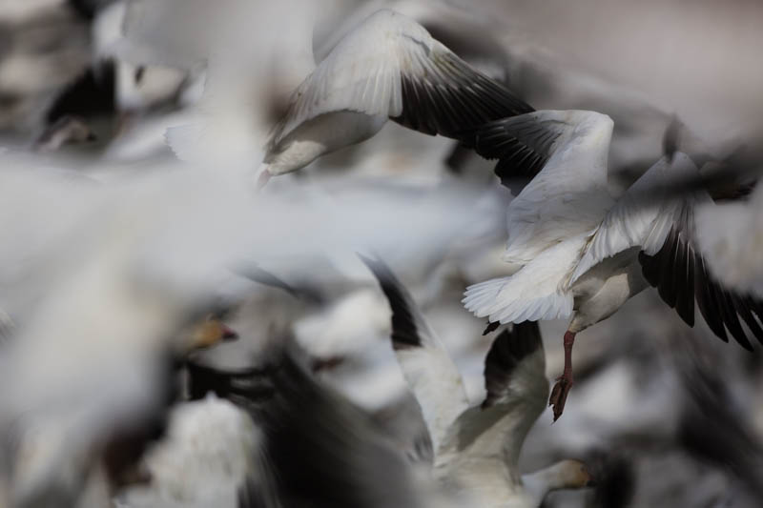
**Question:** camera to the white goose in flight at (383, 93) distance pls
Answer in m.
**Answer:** ~3.70 metres.

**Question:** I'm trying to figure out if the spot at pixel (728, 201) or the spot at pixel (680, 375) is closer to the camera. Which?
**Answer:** The spot at pixel (728, 201).

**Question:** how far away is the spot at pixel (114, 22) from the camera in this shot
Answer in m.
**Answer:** ~4.31 metres.

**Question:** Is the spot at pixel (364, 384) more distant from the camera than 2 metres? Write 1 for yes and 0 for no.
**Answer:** 1

